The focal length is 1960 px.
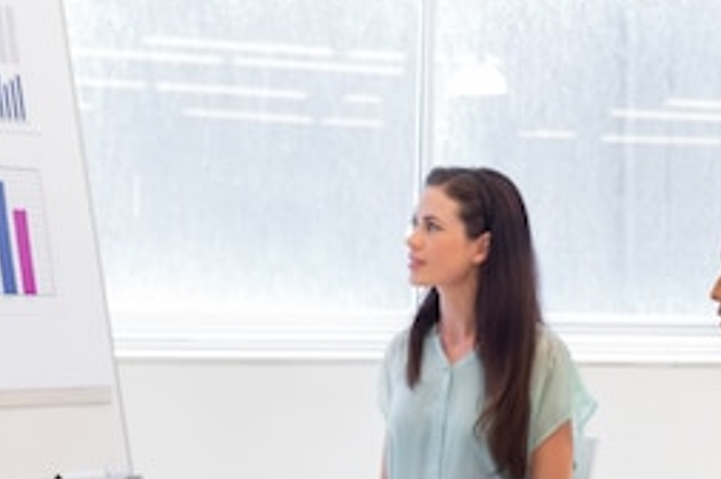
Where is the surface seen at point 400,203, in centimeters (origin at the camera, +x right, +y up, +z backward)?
(9, 8, -433)

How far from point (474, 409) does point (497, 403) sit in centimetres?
5

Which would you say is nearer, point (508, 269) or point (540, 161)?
point (508, 269)

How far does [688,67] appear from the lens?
447cm

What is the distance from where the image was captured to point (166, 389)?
13.2ft

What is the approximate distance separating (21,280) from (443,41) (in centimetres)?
141

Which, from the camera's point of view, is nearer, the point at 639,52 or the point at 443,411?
the point at 443,411

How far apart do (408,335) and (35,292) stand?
0.69m

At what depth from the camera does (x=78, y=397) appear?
3327mm

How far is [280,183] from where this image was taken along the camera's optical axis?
14.0ft

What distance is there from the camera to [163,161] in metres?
4.22

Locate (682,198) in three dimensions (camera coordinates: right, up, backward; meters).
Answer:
(0.74, 0.09, -4.47)

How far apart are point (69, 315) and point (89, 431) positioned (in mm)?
201

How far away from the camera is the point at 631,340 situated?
14.5ft

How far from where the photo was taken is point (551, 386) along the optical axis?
3394 mm

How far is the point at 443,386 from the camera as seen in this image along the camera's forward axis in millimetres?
3446

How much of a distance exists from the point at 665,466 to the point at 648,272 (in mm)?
460

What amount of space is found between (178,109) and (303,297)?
1.61ft

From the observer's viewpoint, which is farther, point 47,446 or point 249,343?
point 249,343

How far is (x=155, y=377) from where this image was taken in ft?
13.2

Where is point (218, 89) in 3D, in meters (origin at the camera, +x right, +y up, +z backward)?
(-0.31, 0.32, -4.24)
